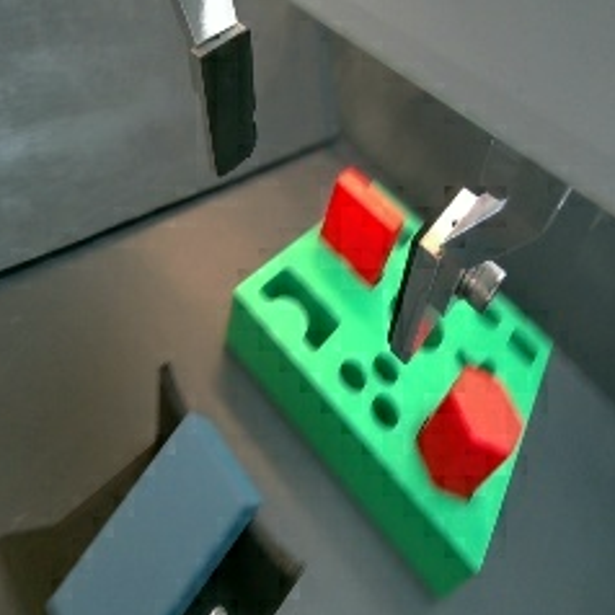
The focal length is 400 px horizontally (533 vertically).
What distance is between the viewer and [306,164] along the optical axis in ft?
1.807

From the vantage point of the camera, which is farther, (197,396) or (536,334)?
(536,334)

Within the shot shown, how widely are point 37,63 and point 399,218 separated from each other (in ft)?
1.077

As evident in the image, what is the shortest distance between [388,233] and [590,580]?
0.906ft

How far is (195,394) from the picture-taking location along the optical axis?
0.321 metres

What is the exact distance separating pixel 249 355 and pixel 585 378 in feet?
1.328

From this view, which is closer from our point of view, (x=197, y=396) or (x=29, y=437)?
(x=29, y=437)

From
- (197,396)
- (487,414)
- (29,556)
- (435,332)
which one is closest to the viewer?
(29,556)

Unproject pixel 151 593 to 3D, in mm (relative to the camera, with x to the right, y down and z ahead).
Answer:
(-76, 104, 191)

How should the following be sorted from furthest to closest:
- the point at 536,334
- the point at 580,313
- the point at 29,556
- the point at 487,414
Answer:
1. the point at 580,313
2. the point at 536,334
3. the point at 487,414
4. the point at 29,556

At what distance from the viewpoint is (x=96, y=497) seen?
25.3 cm

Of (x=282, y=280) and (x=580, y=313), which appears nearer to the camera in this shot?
(x=282, y=280)

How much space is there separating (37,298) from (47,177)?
0.081m

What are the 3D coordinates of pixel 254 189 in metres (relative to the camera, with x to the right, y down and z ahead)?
(-0.064, -0.107, 0.486)

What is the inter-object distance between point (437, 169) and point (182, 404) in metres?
0.426

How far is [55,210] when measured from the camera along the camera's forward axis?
34.1 cm

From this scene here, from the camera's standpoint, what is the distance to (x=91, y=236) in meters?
0.371

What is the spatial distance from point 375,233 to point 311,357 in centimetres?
10.6

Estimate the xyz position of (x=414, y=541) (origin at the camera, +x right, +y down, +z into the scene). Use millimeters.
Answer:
(76, 125, 289)

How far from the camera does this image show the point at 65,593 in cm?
19.7

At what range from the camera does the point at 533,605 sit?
1.038ft

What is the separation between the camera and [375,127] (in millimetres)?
580

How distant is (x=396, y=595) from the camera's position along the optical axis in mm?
288
